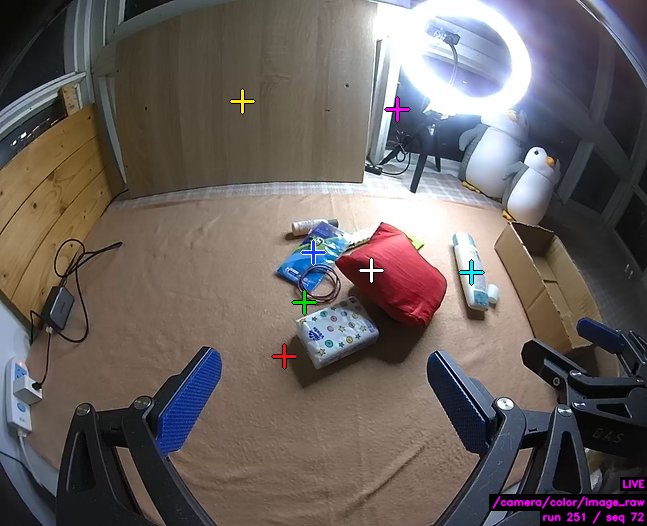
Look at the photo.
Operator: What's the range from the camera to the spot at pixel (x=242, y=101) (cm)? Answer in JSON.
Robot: {"value_cm": 37.2}
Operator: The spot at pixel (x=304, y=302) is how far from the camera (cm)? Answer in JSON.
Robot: {"value_cm": 30.7}
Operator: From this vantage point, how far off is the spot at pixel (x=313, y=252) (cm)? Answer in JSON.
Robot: {"value_cm": 34.7}
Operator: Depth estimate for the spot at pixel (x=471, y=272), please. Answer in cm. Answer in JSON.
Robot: {"value_cm": 32.4}
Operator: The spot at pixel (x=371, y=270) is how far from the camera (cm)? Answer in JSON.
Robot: {"value_cm": 26.2}
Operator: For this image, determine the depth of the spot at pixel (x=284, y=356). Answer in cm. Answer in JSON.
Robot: {"value_cm": 26.0}
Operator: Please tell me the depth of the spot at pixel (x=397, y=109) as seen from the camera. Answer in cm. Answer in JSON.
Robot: {"value_cm": 48.7}
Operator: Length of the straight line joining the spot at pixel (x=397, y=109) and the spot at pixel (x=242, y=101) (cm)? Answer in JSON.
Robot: {"value_cm": 35.9}
